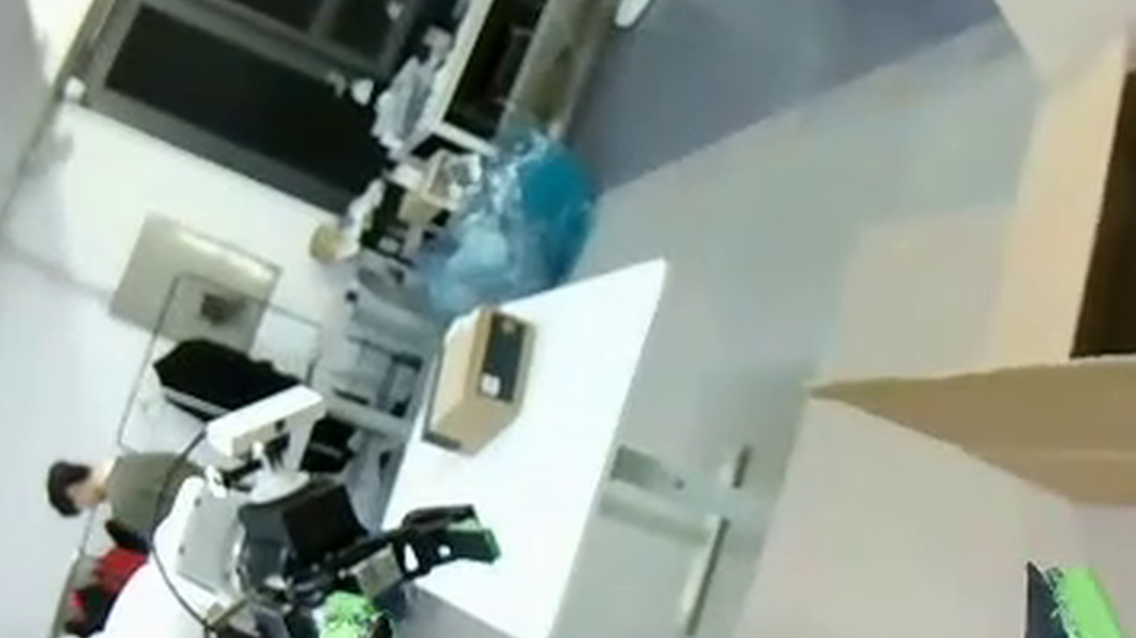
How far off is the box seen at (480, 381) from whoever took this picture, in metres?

Depth: 1.972 m.

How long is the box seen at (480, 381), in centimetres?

24.8 cm.

